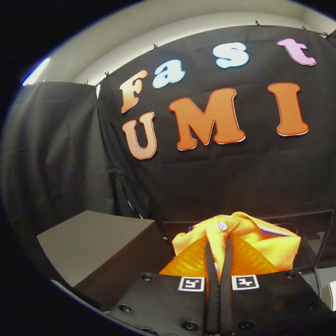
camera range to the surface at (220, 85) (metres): 0.669
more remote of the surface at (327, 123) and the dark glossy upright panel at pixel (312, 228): dark glossy upright panel at pixel (312, 228)
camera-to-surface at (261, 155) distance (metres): 0.642
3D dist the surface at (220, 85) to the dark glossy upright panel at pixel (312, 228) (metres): 1.155
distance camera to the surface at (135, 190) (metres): 1.214
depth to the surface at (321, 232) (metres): 0.478
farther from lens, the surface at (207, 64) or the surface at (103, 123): surface at (103, 123)
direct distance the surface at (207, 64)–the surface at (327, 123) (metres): 0.784
